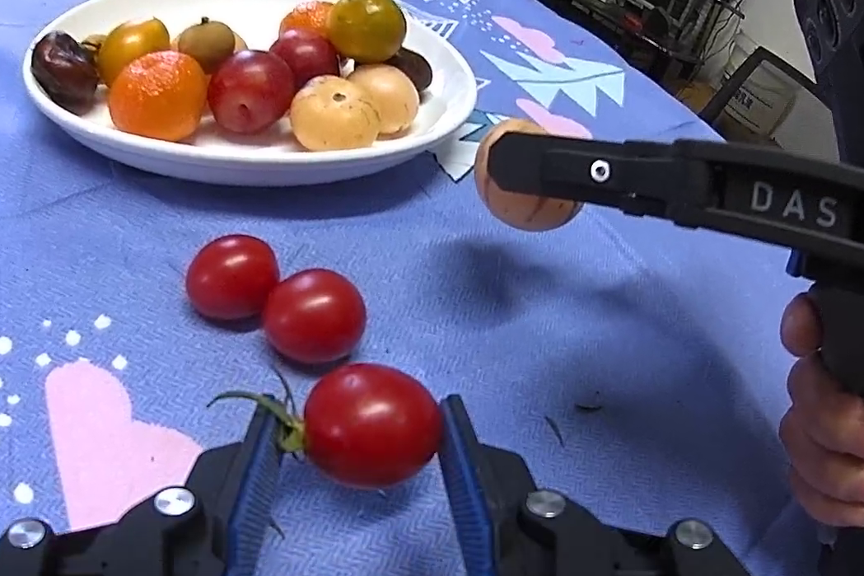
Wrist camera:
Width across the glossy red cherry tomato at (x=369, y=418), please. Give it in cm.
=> 3.1
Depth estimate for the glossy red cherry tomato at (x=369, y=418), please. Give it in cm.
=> 10.5
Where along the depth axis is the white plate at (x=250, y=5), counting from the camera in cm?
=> 33.3
